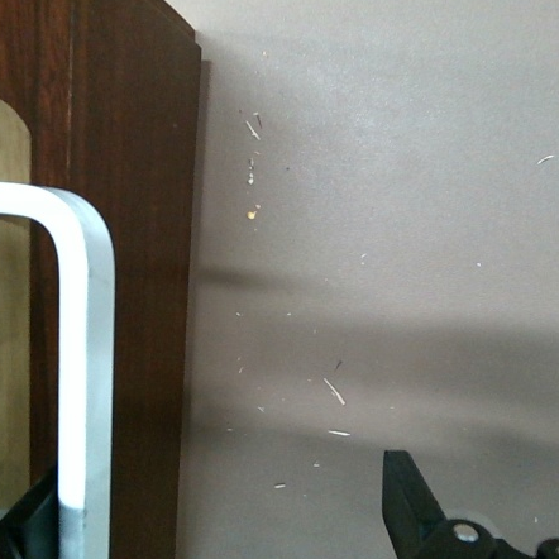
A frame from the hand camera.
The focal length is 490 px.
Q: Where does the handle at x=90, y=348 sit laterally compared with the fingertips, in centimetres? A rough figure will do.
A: Left: 3 centimetres.
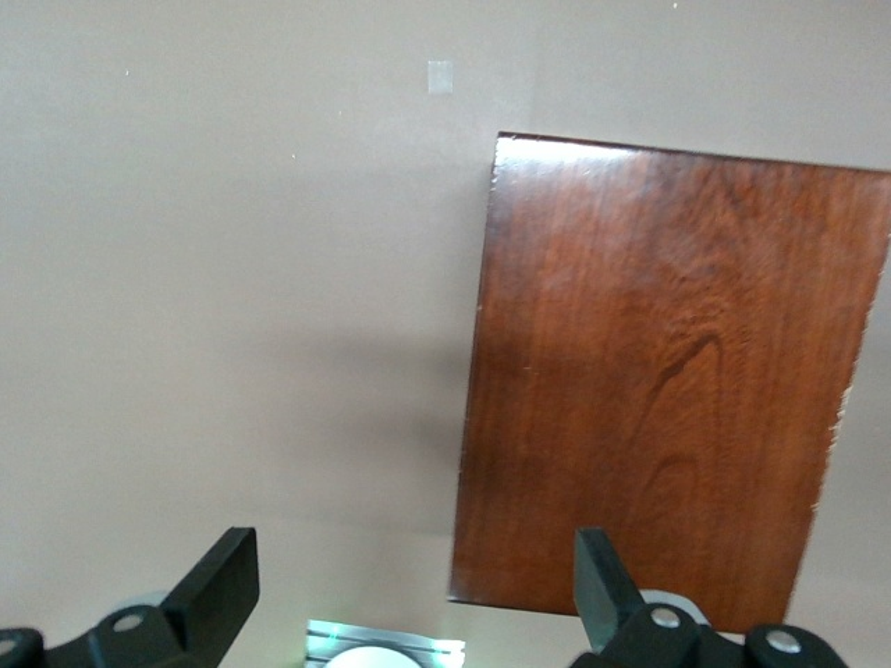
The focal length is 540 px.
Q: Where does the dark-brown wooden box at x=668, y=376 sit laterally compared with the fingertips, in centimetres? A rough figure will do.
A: Right: 16 centimetres.
